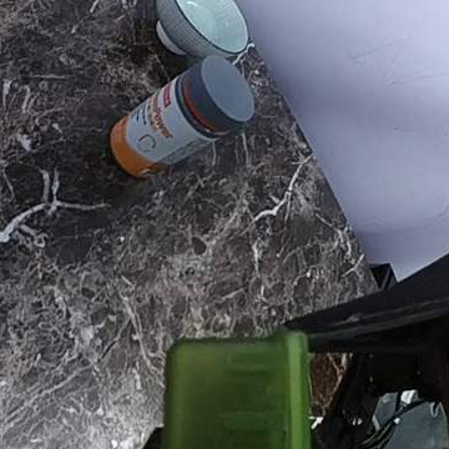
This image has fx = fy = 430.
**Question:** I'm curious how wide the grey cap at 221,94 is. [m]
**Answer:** about 0.049 metres

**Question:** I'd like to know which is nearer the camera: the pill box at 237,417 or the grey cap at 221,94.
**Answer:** the pill box

